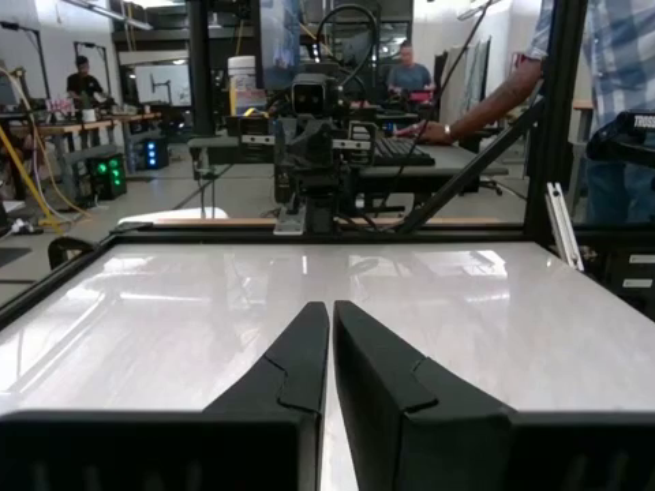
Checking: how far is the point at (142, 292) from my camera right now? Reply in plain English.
The scene depth at the point at (142, 292) is 56.9 cm.

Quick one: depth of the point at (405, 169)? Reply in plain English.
Measured from the camera, the point at (405, 169) is 109.4 cm away.

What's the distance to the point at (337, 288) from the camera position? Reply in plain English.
The camera is separated from the point at (337, 288) by 58.2 cm.

